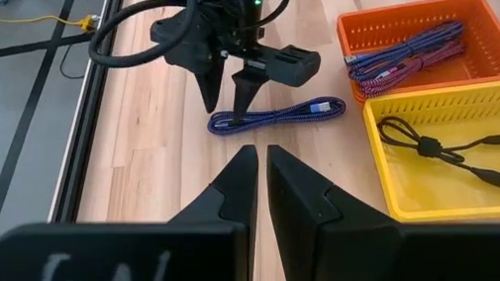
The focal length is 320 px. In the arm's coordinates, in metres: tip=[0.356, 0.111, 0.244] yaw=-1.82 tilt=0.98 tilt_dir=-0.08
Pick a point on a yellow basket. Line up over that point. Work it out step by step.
Yellow basket: pixel (456, 114)
Where the gripper would land: (310, 269)
Gap right in the picture ≈ 0.166 m
Gap up in the picture ≈ 0.131 m
Picture right, in the arm's axes = (cos(yaw), sin(yaw)) = (cos(-1.82), sin(-1.82)) = (-0.247, -0.969)
Picture up, in the arm's axes = (-sin(yaw), cos(yaw)) = (0.969, -0.247)
Move = gap right * picture right + gap up * picture up = 0.166 * (-0.247, -0.969) + 0.131 * (0.969, -0.247) = (0.086, -0.193) m
Goal = tip + move = (0.356, 0.111) + (0.086, -0.193) = (0.442, -0.082) m
Length of the move = sqrt(0.086^2 + (-0.193)^2) = 0.211 m
Lined up before the move (within 0.02 m)? 0.211 >= 0.02, so no
